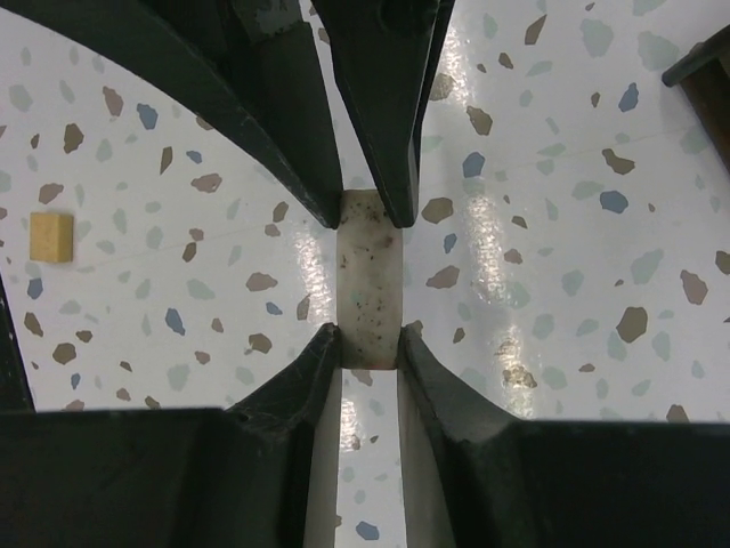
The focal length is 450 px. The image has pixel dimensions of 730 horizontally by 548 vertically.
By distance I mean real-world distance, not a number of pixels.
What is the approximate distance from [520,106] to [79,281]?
30.8 centimetres

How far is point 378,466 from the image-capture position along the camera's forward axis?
28.6 cm

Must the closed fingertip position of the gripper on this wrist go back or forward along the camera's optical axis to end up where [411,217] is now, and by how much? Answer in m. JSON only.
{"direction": "back", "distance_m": 0.020}

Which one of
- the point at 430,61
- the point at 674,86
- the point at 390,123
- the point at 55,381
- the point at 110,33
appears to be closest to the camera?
the point at 110,33

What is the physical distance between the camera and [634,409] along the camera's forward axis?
26.0cm

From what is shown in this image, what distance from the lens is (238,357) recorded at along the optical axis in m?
0.293

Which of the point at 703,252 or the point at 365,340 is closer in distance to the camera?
the point at 365,340

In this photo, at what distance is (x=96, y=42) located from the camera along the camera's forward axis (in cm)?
7.1

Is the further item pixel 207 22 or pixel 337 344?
pixel 337 344

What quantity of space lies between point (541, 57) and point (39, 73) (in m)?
0.322

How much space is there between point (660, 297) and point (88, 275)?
14.28 inches

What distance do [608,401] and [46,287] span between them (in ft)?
1.233

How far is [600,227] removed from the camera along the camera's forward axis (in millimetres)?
255

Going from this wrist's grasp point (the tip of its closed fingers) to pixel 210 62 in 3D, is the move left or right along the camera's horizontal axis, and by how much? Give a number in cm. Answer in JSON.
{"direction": "left", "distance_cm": 2.7}

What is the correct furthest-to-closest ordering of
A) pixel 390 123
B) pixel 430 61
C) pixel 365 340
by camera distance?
pixel 365 340 → pixel 430 61 → pixel 390 123

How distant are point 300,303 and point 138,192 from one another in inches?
5.16

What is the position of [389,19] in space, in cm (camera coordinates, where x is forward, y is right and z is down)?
(6.8, 0.2, -4.0)

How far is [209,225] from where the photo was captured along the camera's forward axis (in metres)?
0.289

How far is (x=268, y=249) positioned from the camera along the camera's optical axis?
28.4cm

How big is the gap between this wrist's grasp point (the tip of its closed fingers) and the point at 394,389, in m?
0.141

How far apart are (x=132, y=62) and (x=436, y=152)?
207 millimetres

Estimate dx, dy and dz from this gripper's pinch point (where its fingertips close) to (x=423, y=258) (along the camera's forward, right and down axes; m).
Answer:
(0.121, 0.031, -0.031)

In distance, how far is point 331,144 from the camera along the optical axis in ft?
0.449

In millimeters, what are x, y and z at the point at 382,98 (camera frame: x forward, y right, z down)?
(85, 2, -34)

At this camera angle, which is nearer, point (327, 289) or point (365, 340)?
point (365, 340)

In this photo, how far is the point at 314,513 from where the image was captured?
2.46 inches

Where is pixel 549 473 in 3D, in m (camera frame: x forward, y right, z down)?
(0.031, 0.012, 0.013)
